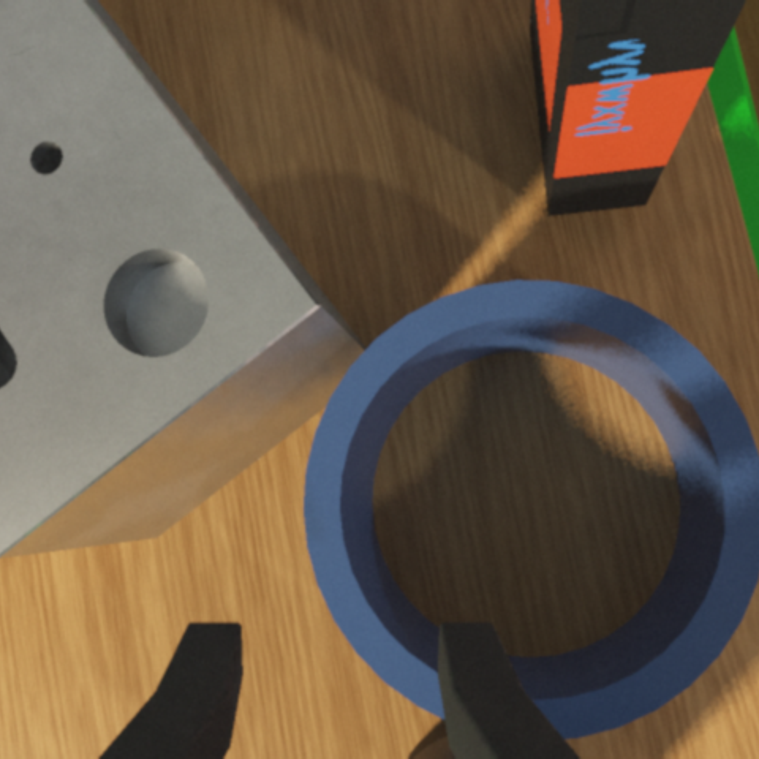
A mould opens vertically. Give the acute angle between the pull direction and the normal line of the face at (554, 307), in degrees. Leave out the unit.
0
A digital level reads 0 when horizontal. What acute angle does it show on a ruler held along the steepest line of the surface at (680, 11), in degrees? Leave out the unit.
90
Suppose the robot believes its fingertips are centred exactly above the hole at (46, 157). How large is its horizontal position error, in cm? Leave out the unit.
10.6
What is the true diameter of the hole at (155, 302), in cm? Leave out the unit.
2.0
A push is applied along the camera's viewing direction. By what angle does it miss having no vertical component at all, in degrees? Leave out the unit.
80
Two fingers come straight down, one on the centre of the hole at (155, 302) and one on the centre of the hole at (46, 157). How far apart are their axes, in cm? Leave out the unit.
3.7
